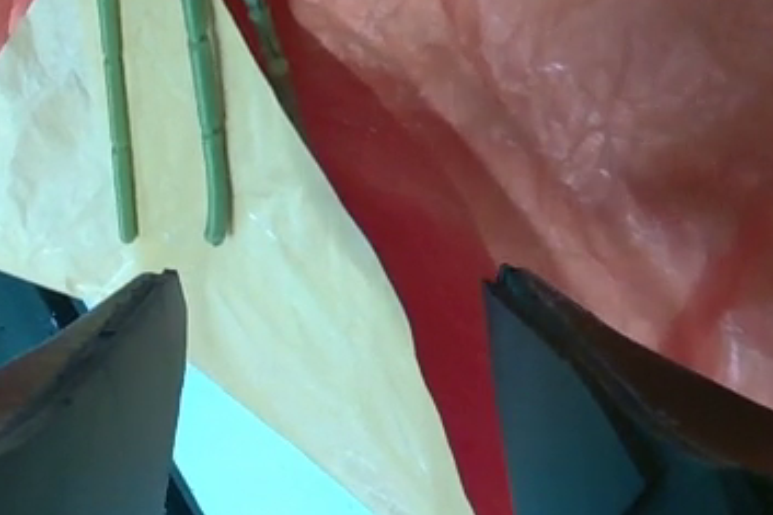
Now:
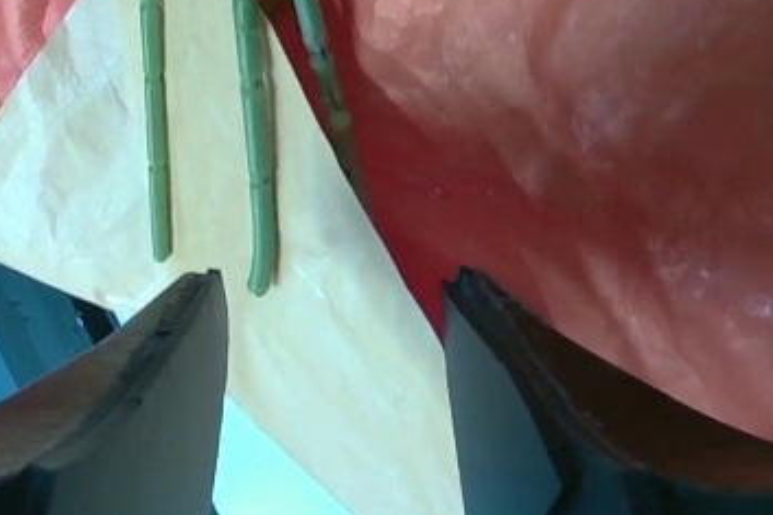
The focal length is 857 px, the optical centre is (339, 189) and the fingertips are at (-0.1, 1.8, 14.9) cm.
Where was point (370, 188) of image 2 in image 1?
[311, 131]
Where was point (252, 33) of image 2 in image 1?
out of view
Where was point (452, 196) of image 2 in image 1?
[385, 133]
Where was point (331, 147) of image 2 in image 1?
[273, 91]
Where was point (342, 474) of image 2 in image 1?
[305, 422]
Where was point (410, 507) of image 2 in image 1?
[369, 443]
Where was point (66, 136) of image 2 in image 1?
[33, 126]
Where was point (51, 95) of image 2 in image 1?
[17, 86]
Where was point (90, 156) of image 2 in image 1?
[57, 145]
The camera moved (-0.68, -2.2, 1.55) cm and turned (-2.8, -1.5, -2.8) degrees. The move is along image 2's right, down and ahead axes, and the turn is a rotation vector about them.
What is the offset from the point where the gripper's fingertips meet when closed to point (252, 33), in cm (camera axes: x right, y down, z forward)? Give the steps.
Match in image 1: out of view, so can't triangulate
Estimated depth ≈ 16.6 cm
Right of the camera = (x - centre x) * depth / focal length = (252 - 339) * 16.6 / 857 = -1.7 cm
Down from the camera = (y - centre y) * depth / focal length = (33 - 189) * 16.6 / 857 = -3.0 cm
Offset = (right, down, depth) - fingertips = (-1.7, -3.0, 16.6) - (-0.1, 1.8, 14.9) = (-1.6, -4.8, 1.7) cm
Is that point where the fingertips would close? no
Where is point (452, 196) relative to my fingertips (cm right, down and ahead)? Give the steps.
Match in image 1: (385, 133)
Lens distortion: small
Corrected for the turn = (385, 133) rotated by (2.8, 1.5, 2.8) degrees = (412, 94)
Disparity in y = 94 - 196 = -102 px
Pixels from centre = 94 - 189 = -95 px
Depth = (focal length * move down - pixels from centre * move ahead) / disparity = (857 * (-2.2) - (-95) * 1.55) / (-102) = (-1885.4 - (-147.25)) / (-102) = -1738.15 / (-102) = 17.0 cm
Right of the camera = (x - centre x) * depth / focal length = (452 - 339) * 17.0 / 857 = 2.2 cm
Down from the camera = (y - centre y) * depth / focal length = (196 - 189) * 17.0 / 857 = 0.1 cm
Offset = (right, down, depth) - fingertips = (2.2, 0.1, 17.0) - (-0.1, 1.8, 14.9) = (2.3, -1.7, 2.1) cm
Is that point where the fingertips would close? no
